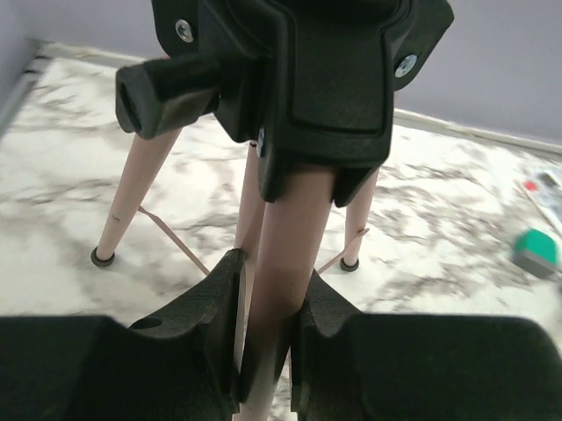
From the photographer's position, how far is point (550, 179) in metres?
0.498

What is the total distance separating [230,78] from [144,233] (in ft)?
0.998

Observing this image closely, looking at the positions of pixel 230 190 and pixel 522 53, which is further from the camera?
pixel 522 53

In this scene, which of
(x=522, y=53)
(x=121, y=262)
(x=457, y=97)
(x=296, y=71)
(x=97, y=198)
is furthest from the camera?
(x=457, y=97)

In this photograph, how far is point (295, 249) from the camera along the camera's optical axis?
3.24 inches

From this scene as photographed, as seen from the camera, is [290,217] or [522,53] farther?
[522,53]

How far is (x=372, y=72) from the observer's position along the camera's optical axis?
0.072 metres

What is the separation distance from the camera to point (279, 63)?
0.069 m

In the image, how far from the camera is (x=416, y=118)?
517 mm

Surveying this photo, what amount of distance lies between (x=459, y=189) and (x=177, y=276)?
375 mm

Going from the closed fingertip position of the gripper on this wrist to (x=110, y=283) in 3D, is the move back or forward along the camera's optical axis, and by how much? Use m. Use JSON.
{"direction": "forward", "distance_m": 0.172}

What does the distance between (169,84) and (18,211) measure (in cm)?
35.3

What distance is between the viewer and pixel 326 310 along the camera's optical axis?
0.267ft

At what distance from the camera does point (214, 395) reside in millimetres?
84

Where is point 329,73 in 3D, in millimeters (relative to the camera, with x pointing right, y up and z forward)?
(9, 29, 70)

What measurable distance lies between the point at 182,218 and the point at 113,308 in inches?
4.28

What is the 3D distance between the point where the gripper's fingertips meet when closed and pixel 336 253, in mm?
240

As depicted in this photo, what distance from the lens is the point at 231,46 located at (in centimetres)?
7.6

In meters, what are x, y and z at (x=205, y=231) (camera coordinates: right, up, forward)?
(-0.083, -0.018, 0.364)

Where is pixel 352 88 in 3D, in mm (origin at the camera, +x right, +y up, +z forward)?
(14, 26, 71)

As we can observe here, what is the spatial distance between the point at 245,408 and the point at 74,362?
0.094 metres

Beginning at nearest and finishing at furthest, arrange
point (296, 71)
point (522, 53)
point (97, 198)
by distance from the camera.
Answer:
point (296, 71)
point (97, 198)
point (522, 53)

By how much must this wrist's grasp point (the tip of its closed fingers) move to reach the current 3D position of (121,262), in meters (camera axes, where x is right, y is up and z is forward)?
(-0.151, -0.028, 0.183)

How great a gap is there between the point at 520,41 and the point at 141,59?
1.643ft

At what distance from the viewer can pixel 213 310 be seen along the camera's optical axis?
0.273 ft

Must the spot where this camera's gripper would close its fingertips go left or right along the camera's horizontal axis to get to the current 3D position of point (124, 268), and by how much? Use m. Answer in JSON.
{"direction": "left", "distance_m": 0.147}

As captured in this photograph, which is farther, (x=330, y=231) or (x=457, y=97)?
(x=457, y=97)
